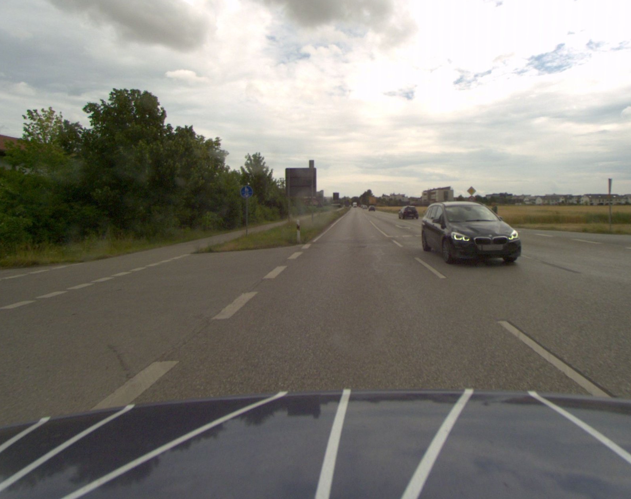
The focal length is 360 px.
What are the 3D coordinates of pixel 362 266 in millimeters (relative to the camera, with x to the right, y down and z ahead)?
(1319, 451, 9863)

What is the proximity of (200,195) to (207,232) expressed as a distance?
4.80 meters

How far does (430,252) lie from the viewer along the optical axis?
1177cm

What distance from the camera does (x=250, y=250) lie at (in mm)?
14068

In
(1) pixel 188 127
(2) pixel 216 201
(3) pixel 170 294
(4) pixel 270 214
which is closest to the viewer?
(3) pixel 170 294

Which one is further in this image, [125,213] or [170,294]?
[125,213]

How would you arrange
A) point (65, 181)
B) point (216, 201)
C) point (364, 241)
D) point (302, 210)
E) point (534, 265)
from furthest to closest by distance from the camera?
point (302, 210) > point (216, 201) > point (65, 181) > point (364, 241) > point (534, 265)

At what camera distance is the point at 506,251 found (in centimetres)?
824

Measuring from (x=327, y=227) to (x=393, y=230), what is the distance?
244 inches

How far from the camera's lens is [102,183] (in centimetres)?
1874

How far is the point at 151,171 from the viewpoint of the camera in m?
19.1

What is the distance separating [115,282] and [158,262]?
296 cm

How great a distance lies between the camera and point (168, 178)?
1923 cm

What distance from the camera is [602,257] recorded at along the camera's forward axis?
979 centimetres

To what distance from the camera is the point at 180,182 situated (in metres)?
20.6

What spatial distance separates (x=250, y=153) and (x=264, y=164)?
222 cm

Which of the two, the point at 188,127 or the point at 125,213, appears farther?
the point at 188,127

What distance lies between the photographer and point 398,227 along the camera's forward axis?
25.7 metres

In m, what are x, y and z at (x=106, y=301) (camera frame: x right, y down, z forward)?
(-3.91, 0.93, 7.37)

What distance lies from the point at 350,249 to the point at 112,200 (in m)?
12.2

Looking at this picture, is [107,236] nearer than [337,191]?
Yes

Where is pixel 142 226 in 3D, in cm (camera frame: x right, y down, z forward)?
(-930, -138, 2056)

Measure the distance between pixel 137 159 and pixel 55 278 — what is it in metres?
9.03
